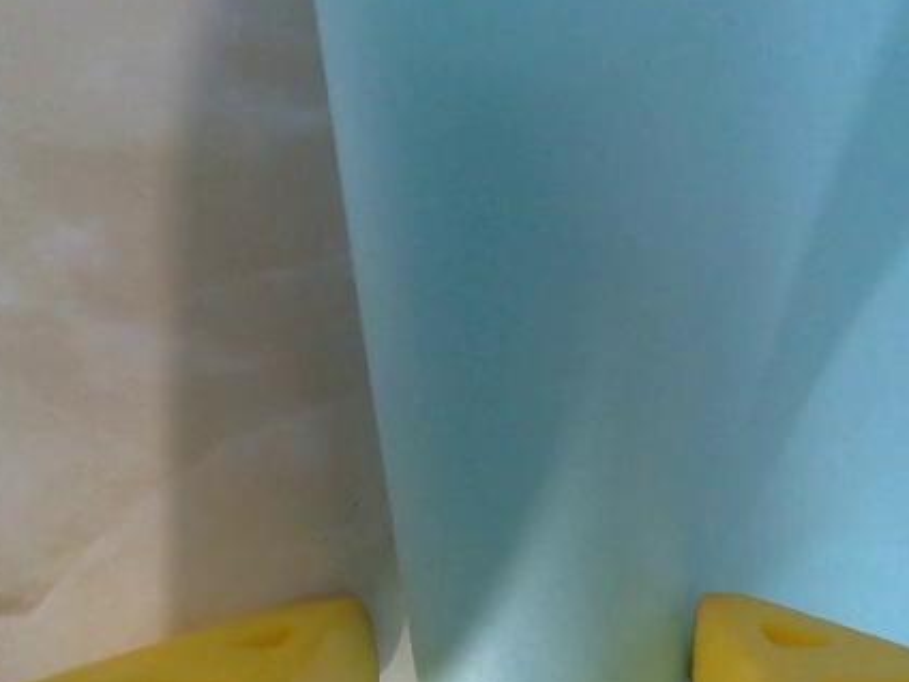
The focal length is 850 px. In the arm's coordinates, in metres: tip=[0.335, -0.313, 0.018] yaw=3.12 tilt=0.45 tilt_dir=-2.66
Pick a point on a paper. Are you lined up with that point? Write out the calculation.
Paper: pixel (706, 189)
Spot straight below the gripper: (523, 627)
Offset right in the image ≈ 0.021 m
Offset up in the image ≈ 0.048 m
Image right, in the arm's axes = (cos(yaw), sin(yaw)) = (cos(3.12), sin(3.12)) = (-1.000, 0.022)
Image up, in the arm's axes = (-sin(yaw), cos(yaw)) = (-0.022, -1.000)
Move = offset right * image right + offset up * image up = 0.021 * (-1.000, 0.022) + 0.048 * (-0.022, -1.000) = (-0.022, -0.048) m
Goal = tip + move = (0.335, -0.313) + (-0.022, -0.048) = (0.313, -0.361) m
Length of the move = sqrt((-0.022)^2 + (-0.048)^2) = 0.053 m
Lined up (within 0.02 m)? 0.053 >= 0.02, so no
